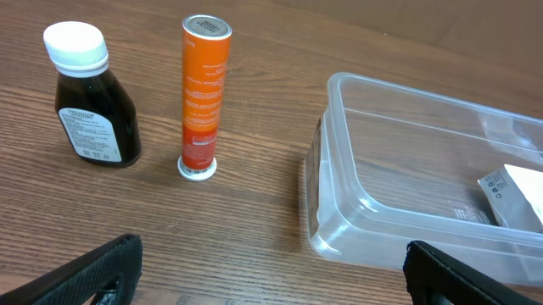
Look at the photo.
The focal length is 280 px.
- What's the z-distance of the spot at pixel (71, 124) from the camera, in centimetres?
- Approximately 19.2 centimetres
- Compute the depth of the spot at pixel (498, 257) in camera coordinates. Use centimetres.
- Approximately 19.9 centimetres
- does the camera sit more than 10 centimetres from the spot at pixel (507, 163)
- Yes
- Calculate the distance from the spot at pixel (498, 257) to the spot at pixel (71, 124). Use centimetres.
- Approximately 32.1 centimetres
